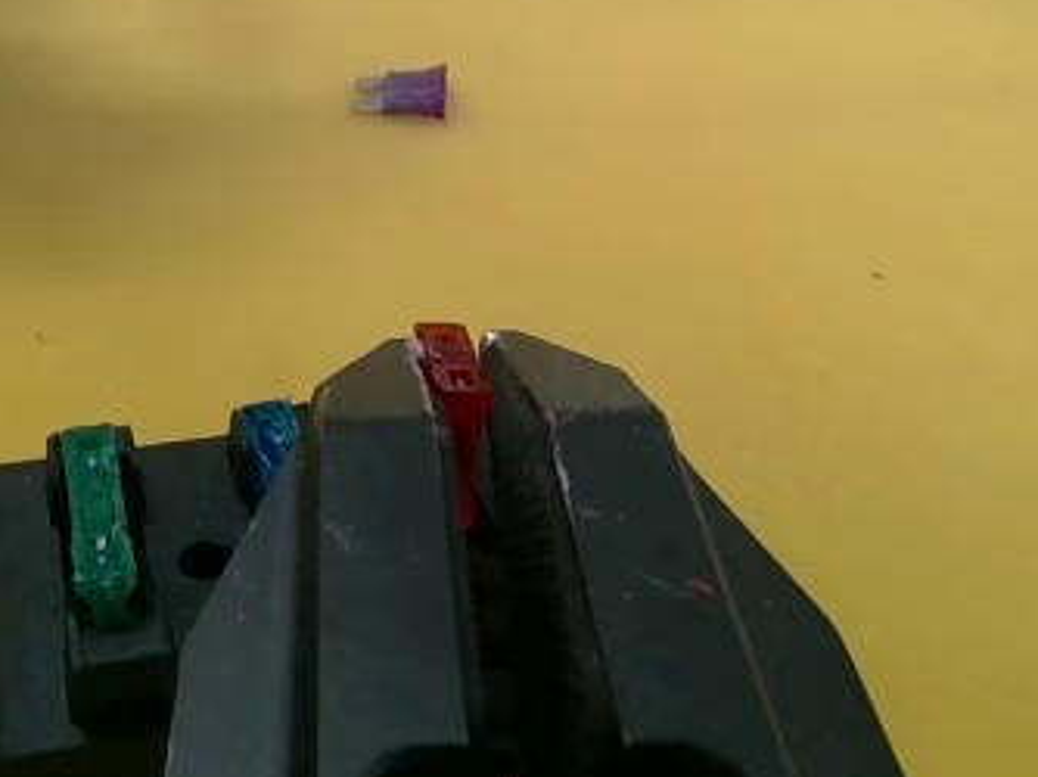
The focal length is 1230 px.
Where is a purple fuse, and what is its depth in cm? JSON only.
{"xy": [402, 91], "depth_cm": 23.2}
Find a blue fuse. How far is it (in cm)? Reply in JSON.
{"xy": [265, 430], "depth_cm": 12.0}
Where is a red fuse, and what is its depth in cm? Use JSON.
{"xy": [452, 368], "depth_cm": 10.4}
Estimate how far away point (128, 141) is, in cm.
21.4
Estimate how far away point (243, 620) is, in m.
0.074
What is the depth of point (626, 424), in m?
0.079
